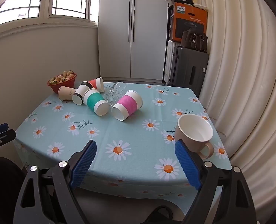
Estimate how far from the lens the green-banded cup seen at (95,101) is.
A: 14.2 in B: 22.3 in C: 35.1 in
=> A: 14.2 in
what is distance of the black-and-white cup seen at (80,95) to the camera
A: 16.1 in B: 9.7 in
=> A: 16.1 in
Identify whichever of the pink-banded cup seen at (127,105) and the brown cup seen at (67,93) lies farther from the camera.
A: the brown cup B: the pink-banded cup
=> A: the brown cup
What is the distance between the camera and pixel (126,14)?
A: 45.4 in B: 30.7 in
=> A: 45.4 in
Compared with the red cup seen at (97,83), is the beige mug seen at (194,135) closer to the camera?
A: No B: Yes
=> B: Yes
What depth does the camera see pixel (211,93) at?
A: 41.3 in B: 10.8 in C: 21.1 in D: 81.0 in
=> A: 41.3 in
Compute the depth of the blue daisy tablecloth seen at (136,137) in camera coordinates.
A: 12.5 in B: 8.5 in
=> A: 12.5 in
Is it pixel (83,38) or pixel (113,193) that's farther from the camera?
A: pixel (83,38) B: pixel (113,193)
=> A: pixel (83,38)
